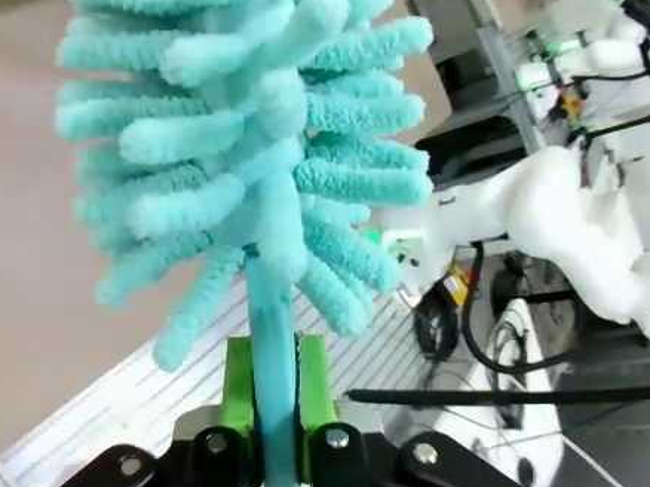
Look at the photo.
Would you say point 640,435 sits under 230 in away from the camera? yes
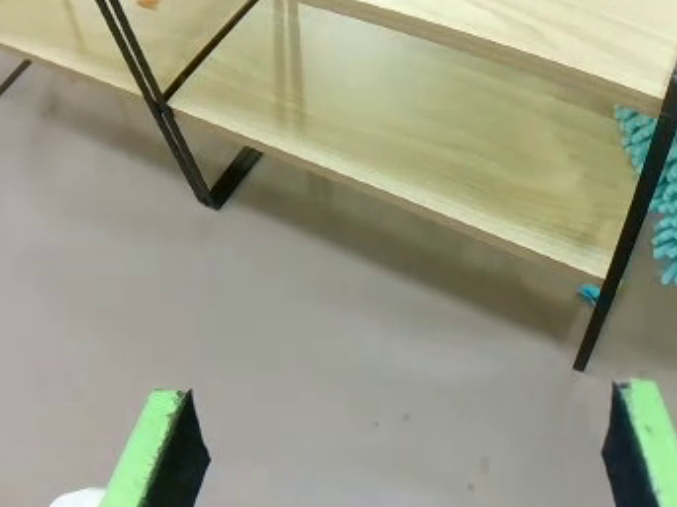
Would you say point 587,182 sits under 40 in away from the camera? yes
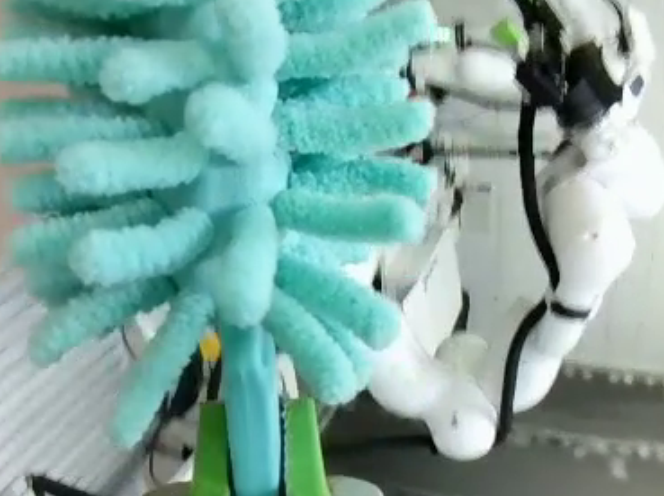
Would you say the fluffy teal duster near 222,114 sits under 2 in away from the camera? no
